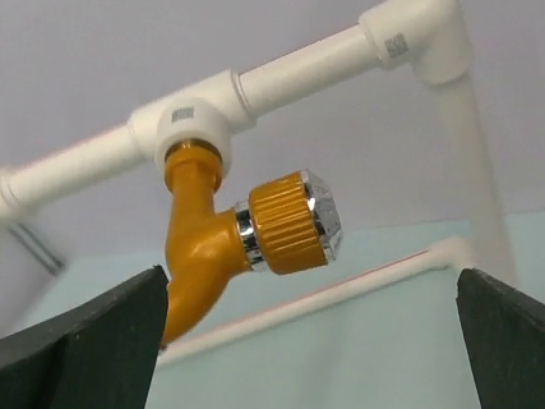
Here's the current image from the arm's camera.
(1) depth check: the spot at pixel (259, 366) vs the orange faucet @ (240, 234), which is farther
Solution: That would be the spot at pixel (259, 366).
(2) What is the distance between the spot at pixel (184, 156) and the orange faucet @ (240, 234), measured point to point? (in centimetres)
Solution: Estimated: 7.2 cm.
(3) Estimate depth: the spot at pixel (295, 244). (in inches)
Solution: Around 7.7 in.
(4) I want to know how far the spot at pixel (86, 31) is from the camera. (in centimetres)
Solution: It's roughly 66.8 cm from the lens.
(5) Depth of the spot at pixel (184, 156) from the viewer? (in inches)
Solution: Looks like 10.1 in.
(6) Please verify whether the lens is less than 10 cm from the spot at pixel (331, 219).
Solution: No
